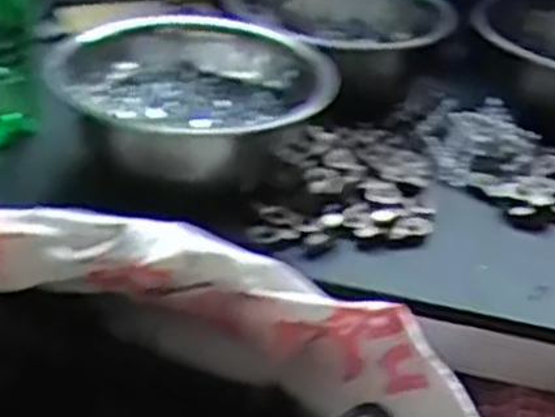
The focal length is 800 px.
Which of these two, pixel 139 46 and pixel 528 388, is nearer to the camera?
pixel 528 388

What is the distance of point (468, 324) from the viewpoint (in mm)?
477

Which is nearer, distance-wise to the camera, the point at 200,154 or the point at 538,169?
the point at 200,154

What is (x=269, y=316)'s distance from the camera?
43.2 centimetres

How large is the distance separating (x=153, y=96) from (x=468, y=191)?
25.2 centimetres

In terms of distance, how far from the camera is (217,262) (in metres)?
0.419

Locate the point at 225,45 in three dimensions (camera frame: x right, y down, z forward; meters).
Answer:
(-0.041, -0.128, 0.628)

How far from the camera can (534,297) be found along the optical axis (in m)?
0.516

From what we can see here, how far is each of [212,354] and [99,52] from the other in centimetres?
24.1

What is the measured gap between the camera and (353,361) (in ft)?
1.472

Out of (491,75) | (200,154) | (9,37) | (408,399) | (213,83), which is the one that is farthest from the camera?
(491,75)

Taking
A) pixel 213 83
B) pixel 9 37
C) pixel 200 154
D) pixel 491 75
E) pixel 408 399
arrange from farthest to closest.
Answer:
pixel 491 75, pixel 213 83, pixel 9 37, pixel 200 154, pixel 408 399

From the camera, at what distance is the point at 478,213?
0.572 metres

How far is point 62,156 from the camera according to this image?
56.4cm

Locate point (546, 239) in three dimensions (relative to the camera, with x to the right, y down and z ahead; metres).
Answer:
(0.185, 0.022, 0.555)

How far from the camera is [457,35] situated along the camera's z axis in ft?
2.627

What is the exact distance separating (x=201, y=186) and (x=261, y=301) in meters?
0.113

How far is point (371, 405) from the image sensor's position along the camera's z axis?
430 mm

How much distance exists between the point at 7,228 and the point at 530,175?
14.99 inches

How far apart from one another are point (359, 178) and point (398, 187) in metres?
0.029

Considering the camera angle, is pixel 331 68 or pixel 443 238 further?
pixel 331 68

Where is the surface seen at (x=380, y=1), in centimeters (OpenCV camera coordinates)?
(10.7, -21.4, 83.3)

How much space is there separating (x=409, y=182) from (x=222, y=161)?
15.0cm
